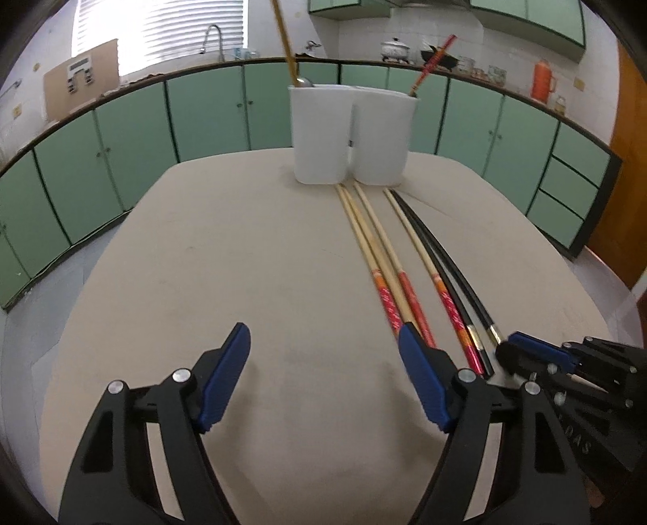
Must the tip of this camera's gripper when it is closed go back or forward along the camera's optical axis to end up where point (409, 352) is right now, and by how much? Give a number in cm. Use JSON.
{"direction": "back", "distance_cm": 2.7}

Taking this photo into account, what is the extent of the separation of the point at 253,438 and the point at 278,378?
0.039 m

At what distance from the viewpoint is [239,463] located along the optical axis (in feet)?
0.300

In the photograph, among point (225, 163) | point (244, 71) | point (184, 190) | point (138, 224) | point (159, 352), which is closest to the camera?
point (159, 352)

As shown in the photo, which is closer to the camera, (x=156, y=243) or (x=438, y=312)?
(x=438, y=312)

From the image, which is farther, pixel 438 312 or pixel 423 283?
pixel 423 283

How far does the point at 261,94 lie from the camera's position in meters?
1.302

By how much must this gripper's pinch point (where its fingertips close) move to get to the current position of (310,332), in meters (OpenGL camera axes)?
(-0.009, -0.008, -0.023)

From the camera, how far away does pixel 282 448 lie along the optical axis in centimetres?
10.0

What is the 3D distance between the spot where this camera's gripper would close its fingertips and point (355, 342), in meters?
0.030

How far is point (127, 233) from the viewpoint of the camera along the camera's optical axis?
0.230 meters

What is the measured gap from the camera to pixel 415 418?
11.1 cm

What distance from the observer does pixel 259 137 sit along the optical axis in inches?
58.94

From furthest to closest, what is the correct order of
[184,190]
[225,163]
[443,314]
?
[225,163] → [184,190] → [443,314]

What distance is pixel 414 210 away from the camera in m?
0.266

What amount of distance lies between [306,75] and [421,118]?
0.897 metres

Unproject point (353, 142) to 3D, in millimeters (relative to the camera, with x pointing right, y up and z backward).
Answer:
(34, 147, -270)

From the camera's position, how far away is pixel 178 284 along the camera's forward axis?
0.586 feet

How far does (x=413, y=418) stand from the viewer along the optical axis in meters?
0.112

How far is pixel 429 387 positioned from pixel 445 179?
13.95 inches

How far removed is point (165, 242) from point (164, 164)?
134.7cm

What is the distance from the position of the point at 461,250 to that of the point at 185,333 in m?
0.246

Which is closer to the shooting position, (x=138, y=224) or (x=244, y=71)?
(x=138, y=224)

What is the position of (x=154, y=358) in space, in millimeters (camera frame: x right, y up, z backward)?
(-115, -63, -130)

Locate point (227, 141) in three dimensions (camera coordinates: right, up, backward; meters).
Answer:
(-0.618, 0.787, -1.349)

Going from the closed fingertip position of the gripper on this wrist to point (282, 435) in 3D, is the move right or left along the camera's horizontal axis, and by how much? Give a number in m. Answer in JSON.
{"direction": "left", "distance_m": 0.022}

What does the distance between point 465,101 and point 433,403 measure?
166.9cm
